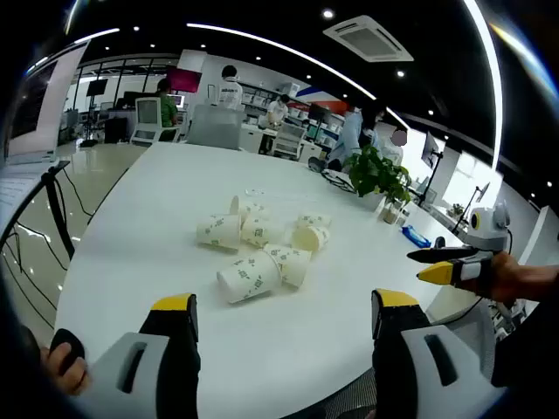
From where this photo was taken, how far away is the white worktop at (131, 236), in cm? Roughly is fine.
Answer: 28
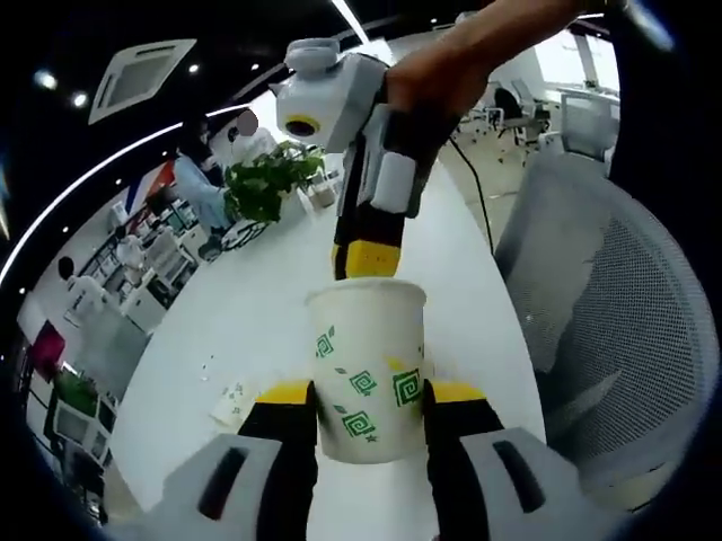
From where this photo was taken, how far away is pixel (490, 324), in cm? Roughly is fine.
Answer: 28
